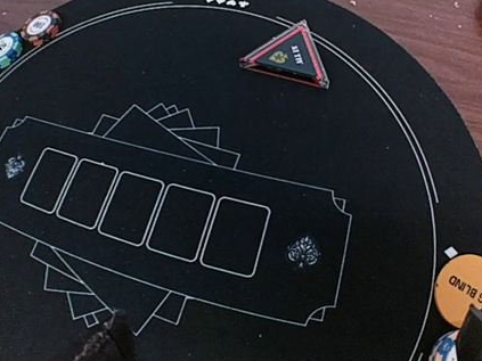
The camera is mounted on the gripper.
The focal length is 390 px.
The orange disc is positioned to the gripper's right.
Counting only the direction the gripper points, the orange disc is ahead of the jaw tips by nine centimetres.
